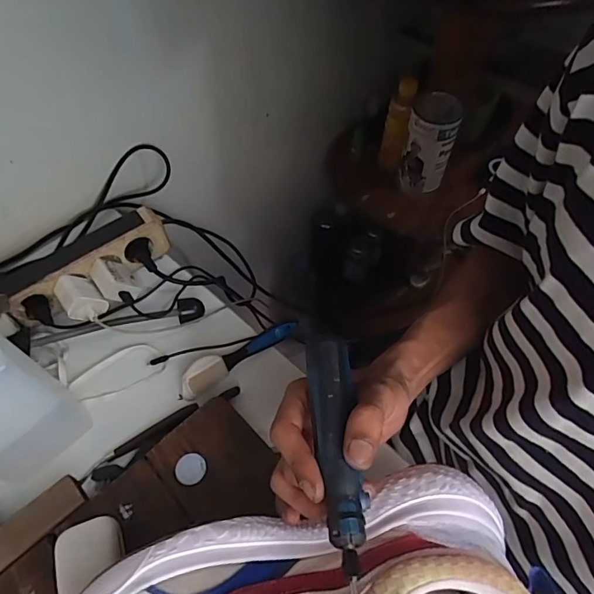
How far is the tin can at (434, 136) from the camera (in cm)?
84.6
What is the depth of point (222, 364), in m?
0.50
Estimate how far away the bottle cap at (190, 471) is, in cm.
41.8
